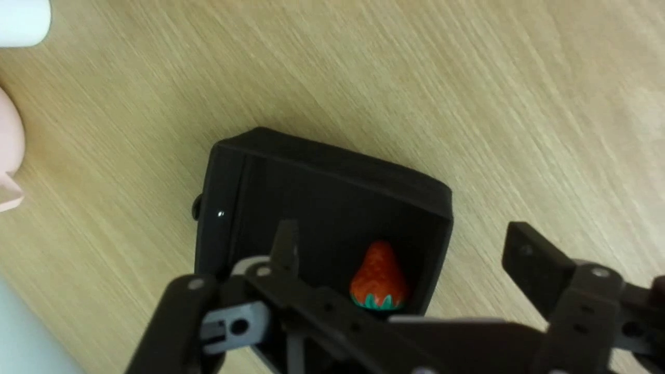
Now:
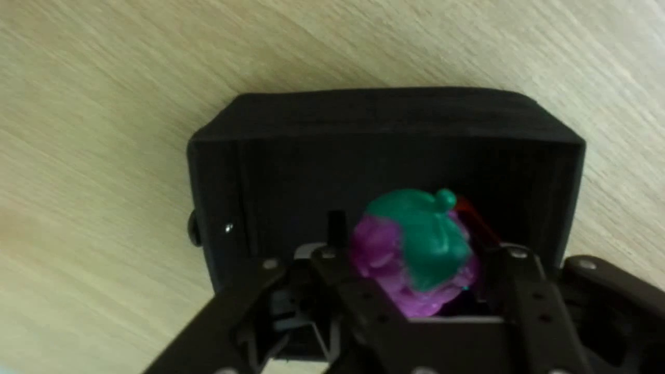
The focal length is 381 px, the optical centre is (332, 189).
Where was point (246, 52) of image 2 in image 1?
[272, 100]
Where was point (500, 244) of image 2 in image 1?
on the gripper
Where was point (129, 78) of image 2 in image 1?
[190, 93]
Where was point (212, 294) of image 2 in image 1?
[191, 267]
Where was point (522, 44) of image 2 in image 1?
[451, 151]
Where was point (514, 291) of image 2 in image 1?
on the gripper
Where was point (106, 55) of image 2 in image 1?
[181, 74]
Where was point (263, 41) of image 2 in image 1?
[285, 97]
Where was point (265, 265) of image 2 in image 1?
on the gripper
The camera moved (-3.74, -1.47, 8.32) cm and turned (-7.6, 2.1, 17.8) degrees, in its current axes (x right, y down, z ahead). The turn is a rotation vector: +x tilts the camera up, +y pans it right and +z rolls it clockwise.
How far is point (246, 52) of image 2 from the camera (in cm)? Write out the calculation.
Match in image 1: (272, 100)
Lens distortion: small
With the camera's turn undone = (272, 100) rotated by (7.6, -2.1, -17.8) degrees = (222, 71)
Parallax in x = 222 - 246 = -24 px
Pixels from centre = 222 - 332 = -110 px
Depth = (focal length * move right - pixels from centre * move ahead) / parallax = (381 * (-3.74) - (-110) * 8.32) / (-24) = (-1424.94 - (-915.2)) / (-24) = -509.74 / (-24) = 21.2 cm
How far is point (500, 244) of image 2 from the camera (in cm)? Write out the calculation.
Match in image 1: it moves with the camera, so can't triangulate
Estimated depth: about 13.4 cm
